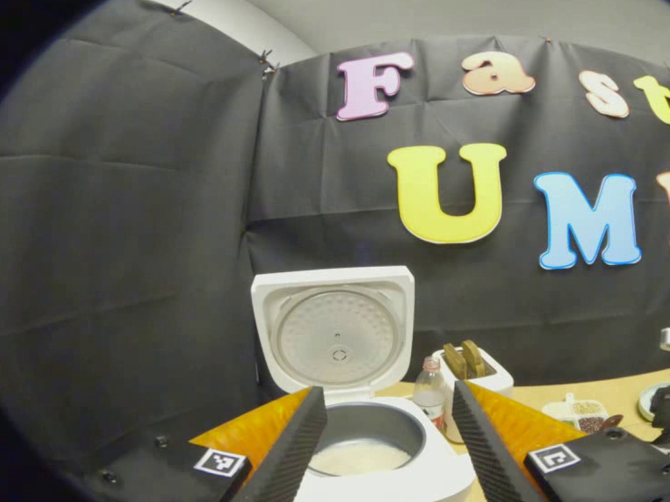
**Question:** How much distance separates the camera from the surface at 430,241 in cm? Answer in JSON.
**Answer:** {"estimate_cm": 81.4}

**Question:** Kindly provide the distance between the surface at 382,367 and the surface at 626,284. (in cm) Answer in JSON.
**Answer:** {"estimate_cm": 80.9}

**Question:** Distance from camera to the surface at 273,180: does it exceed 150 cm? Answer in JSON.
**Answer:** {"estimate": false}

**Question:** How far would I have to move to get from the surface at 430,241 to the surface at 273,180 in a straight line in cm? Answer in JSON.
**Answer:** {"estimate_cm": 61.6}

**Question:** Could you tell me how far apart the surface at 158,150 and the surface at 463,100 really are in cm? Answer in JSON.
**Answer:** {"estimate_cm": 98.6}

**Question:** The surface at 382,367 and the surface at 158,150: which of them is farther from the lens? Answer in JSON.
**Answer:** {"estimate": "surface at 158,150"}

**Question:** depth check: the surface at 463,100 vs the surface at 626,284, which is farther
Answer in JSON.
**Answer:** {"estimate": "surface at 463,100"}

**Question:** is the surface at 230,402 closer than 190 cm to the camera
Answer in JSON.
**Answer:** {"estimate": true}

